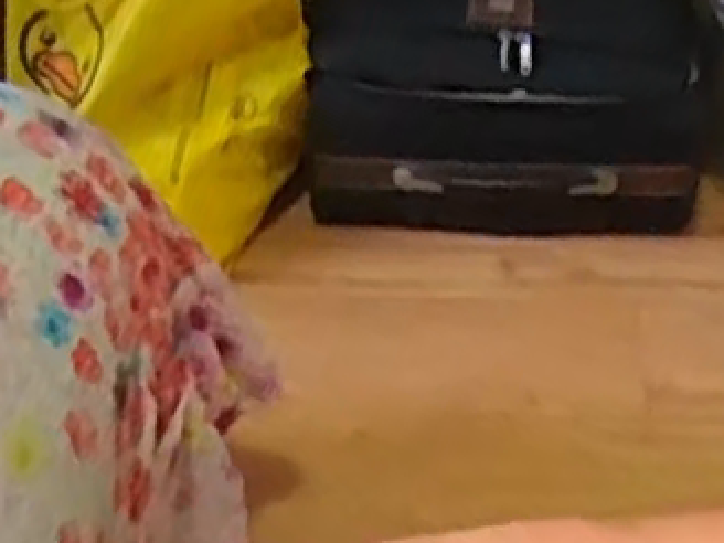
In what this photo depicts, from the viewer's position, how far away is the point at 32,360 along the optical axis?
695mm

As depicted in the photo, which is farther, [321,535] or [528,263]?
[528,263]

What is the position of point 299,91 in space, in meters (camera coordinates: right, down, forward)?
(-0.066, -0.192, 1.391)

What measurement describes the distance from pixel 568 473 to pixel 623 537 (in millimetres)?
786

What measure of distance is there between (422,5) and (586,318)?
14.52 inches

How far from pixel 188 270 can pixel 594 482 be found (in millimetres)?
479

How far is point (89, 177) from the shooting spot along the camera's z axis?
2.641 feet

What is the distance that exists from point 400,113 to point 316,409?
343mm

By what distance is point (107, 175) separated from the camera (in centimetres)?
82.5

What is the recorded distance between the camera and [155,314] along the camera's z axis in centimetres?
82.5

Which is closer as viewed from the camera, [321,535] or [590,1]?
[321,535]

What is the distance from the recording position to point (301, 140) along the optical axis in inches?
56.22

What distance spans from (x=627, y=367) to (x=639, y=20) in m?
0.397

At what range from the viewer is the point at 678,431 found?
1.214 metres

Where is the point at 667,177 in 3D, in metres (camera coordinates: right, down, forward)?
(0.335, -0.103, 1.391)

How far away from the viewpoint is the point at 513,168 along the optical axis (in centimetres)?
138.6

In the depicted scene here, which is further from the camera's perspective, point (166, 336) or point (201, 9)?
point (201, 9)

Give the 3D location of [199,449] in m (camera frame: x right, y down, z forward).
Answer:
(-0.108, 0.119, 0.891)

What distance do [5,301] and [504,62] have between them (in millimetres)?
827

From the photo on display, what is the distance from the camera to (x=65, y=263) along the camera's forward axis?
743 mm

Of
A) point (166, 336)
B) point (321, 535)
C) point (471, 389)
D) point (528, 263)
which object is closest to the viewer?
point (166, 336)

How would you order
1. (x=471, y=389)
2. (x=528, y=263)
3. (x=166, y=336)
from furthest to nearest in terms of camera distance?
(x=528, y=263)
(x=471, y=389)
(x=166, y=336)

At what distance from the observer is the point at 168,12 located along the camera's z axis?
53.15 inches
